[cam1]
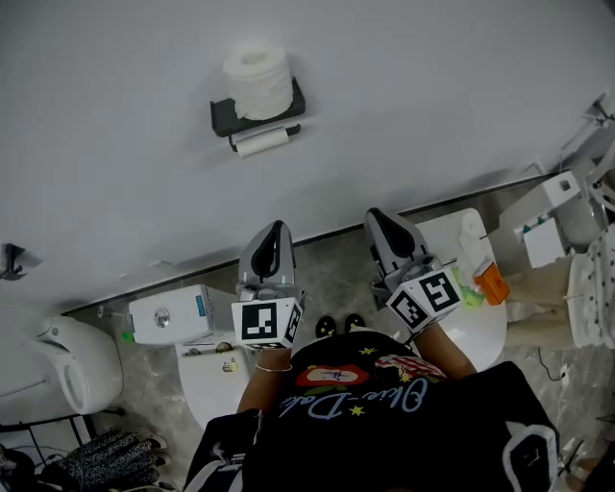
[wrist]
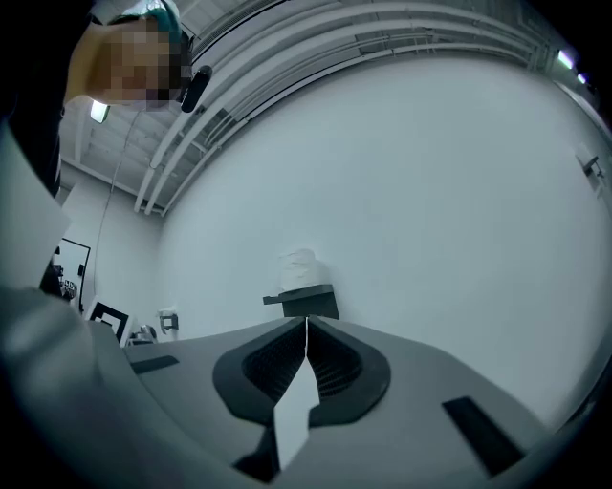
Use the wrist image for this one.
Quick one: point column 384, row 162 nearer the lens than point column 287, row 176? Yes.
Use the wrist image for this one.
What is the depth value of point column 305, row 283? About 322 mm.
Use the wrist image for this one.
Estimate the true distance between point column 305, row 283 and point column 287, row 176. About 481 mm.
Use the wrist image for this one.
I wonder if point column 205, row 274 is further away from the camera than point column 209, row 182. No.
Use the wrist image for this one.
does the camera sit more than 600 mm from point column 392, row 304 No.
